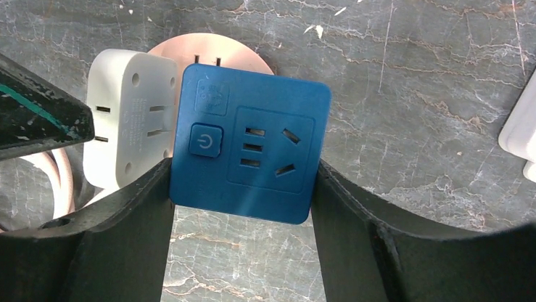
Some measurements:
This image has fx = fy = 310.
Toward which side of the frame must the long white power strip near (526,139) be moved to get to the dark blue cube adapter near (253,115)? Say left or right.
left
Suppose the gripper extends 0.6 inches forward. Do the fingertips end up beyond the point level with the long white power strip near (526,139)? Answer yes or no.
No.
